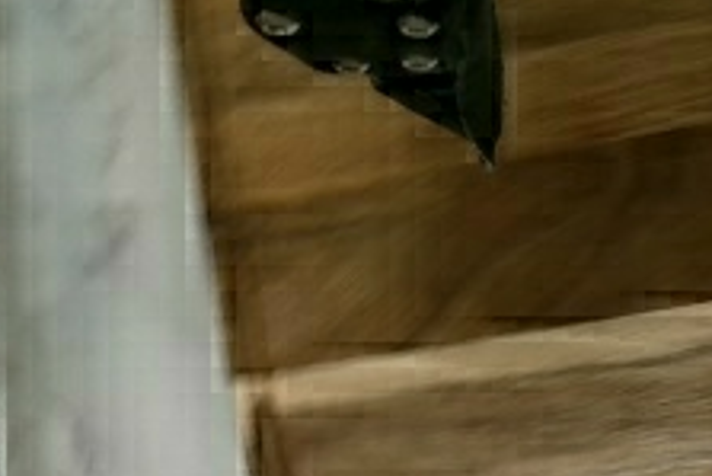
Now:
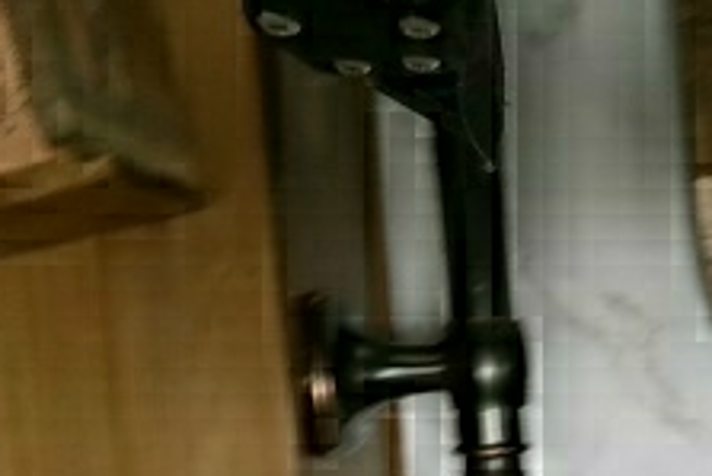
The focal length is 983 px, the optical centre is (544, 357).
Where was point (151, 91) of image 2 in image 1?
out of view
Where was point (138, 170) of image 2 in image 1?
out of view
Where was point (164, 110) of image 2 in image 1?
out of view
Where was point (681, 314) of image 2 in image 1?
out of view
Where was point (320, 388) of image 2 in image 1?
out of view
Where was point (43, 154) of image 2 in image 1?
out of view
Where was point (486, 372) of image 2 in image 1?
out of view
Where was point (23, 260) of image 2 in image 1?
out of view
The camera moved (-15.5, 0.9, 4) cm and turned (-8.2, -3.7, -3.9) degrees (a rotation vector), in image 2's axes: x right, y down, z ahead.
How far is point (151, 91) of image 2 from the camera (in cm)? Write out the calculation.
Match in image 1: out of view, so can't triangulate
Estimated depth ≈ 24.8 cm
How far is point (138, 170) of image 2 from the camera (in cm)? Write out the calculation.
Match in image 1: out of view, so can't triangulate
Estimated depth ≈ 22.9 cm
